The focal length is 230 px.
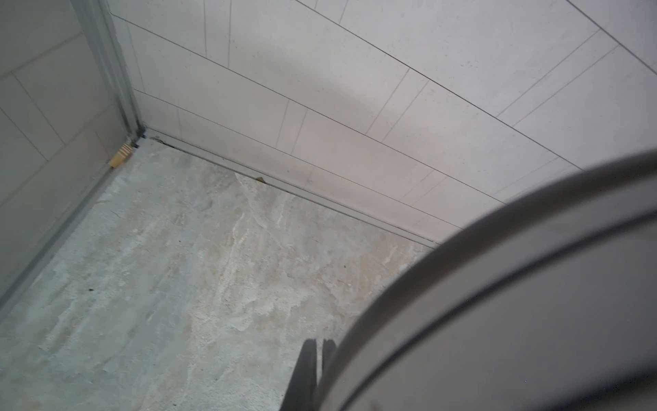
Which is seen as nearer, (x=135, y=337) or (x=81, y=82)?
(x=135, y=337)

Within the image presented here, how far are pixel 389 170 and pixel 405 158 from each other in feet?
0.149

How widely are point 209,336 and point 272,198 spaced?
0.942 ft

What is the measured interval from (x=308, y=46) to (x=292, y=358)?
48.6cm

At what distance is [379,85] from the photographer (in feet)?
1.239

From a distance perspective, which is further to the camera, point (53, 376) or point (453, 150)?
point (453, 150)

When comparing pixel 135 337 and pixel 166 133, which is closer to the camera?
pixel 135 337

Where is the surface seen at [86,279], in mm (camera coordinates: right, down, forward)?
(-362, 88, 359)

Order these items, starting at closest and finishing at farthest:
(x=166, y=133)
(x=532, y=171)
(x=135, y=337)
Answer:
(x=135, y=337), (x=532, y=171), (x=166, y=133)

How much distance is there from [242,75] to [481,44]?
36.8 centimetres

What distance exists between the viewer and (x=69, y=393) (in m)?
0.302

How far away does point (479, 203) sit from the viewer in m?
0.555

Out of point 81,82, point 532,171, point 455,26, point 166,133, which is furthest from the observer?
point 166,133

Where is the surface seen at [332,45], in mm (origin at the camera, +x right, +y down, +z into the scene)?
(22, -242, 342)

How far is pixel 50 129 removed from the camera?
14.07 inches

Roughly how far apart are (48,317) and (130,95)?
385 mm

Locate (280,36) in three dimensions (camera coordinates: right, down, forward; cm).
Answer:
(-5.5, -25.6, 34.5)

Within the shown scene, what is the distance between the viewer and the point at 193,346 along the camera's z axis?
0.371m

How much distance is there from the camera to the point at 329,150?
505 millimetres

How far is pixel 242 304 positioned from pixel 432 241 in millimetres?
572

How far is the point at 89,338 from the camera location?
1.087 ft

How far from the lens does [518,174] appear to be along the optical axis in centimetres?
47.0

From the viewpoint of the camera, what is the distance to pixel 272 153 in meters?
0.535
